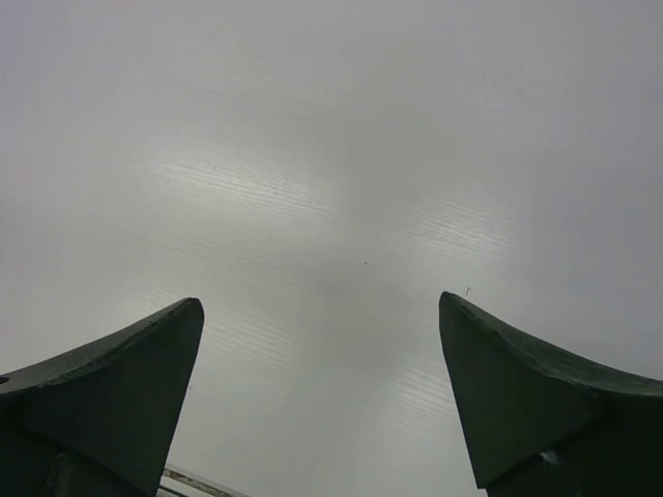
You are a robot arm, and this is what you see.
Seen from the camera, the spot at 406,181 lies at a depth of 354 millimeters.
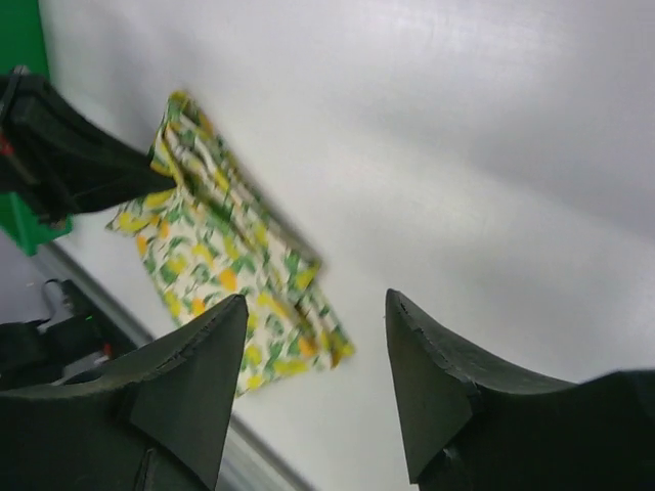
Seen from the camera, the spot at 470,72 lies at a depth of 185 millimeters.
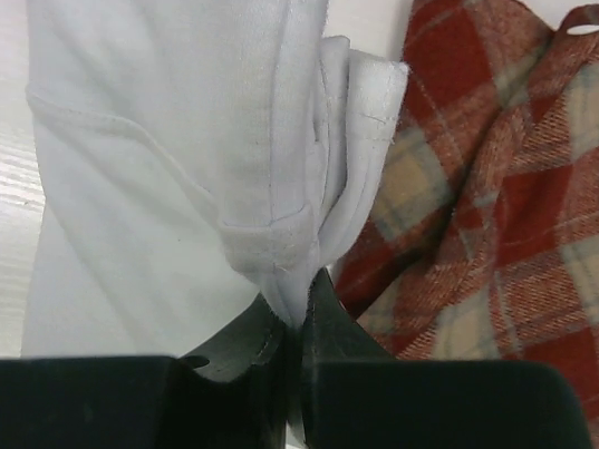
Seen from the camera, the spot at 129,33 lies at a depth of 163 millimeters.
